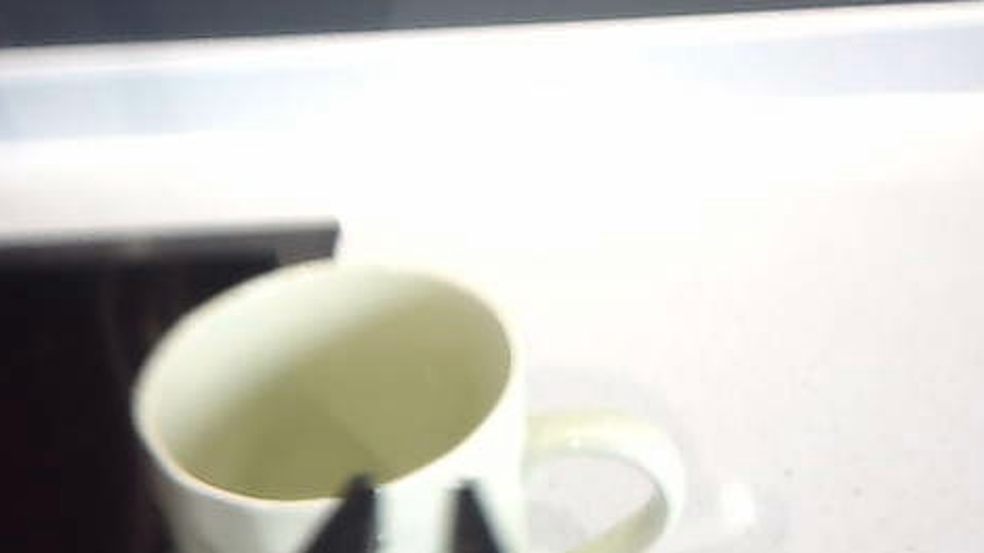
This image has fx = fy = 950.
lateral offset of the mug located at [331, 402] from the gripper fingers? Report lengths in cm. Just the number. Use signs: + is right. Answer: -4.2
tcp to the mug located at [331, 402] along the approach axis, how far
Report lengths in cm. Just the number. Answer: 12.0
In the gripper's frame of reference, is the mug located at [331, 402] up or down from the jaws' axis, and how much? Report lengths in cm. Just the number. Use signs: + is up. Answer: -11.2
